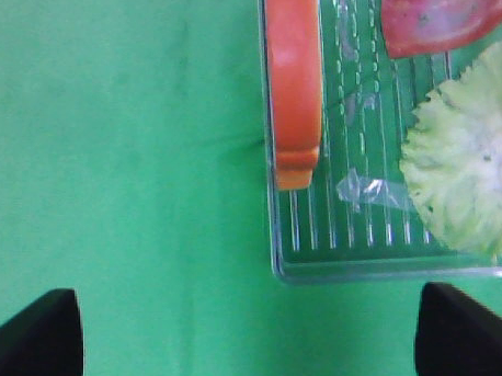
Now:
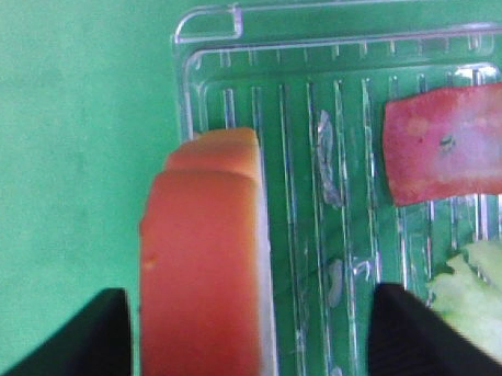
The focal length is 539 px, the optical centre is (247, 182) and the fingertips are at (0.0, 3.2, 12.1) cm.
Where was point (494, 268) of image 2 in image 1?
[458, 96]
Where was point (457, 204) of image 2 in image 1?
[431, 60]
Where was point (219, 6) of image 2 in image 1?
out of view
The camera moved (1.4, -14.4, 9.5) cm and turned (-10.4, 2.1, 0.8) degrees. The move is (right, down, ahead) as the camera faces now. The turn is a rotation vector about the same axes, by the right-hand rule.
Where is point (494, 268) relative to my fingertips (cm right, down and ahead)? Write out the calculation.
Same point in image 1: (458, 96)
Lens distortion: small
Without the rotation = (458, 96) rotated by (10.4, -2.1, -0.8) degrees = (443, -10)
Disparity in y = -10 - 268 = -278 px
Pixels from centre = -10 - 182 = -192 px
Depth = (focal length · move down - pixels from centre · move ahead) / disparity = (539 · (-14.4) - (-192) · 9.5) / (-278) = (-7761.6 - (-1824)) / (-278) = -5937.6 / (-278) = 21.4 cm
Right of the camera = (x - centre x) · depth / focal length = (494 - 247) · 21.4 / 539 = 9.8 cm
Down from the camera = (y - centre y) · depth / focal length = (268 - 182) · 21.4 / 539 = 3.4 cm
Offset = (right, down, depth) - fingertips = (9.8, 3.4, 21.4) - (0.0, 3.2, 12.1) = (9.8, 0.2, 9.3) cm
Between the fingers? no
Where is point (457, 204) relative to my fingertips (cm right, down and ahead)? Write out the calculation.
Same point in image 1: (431, 60)
Lens distortion: small
Without the rotation = (431, 60) rotated by (10.4, -2.1, -0.8) degrees = (417, -49)
Disparity in y = -49 - 204 = -253 px
Pixels from centre = -49 - 182 = -231 px
Depth = (focal length · move down - pixels from centre · move ahead) / disparity = (539 · (-14.4) - (-231) · 9.5) / (-253) = (-7761.6 - (-2194.5)) / (-253) = -5567.1 / (-253) = 22.0 cm
Right of the camera = (x - centre x) · depth / focal length = (457 - 247) · 22.0 / 539 = 8.6 cm
Down from the camera = (y - centre y) · depth / focal length = (204 - 182) · 22.0 / 539 = 0.9 cm
Offset = (right, down, depth) - fingertips = (8.6, 0.9, 22.0) - (0.0, 3.2, 12.1) = (8.6, -2.3, 9.9) cm
Between the fingers? no
